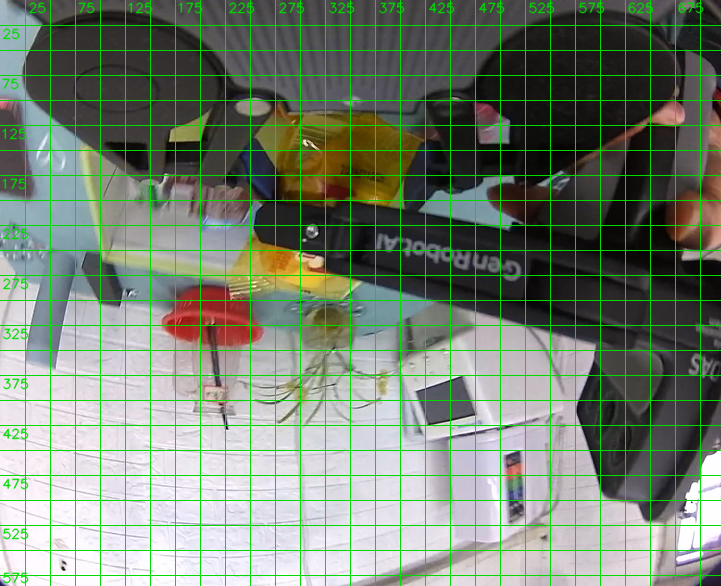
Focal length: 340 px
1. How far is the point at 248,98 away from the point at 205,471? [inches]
26.4
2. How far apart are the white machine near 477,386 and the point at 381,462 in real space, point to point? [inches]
11.6
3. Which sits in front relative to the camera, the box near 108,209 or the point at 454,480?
box near 108,209
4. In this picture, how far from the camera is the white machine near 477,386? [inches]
25.7
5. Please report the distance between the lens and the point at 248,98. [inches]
2.1
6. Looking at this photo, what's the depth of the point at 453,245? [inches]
2.9
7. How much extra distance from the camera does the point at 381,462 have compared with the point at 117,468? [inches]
11.2
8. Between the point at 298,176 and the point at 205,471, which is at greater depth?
point at 205,471
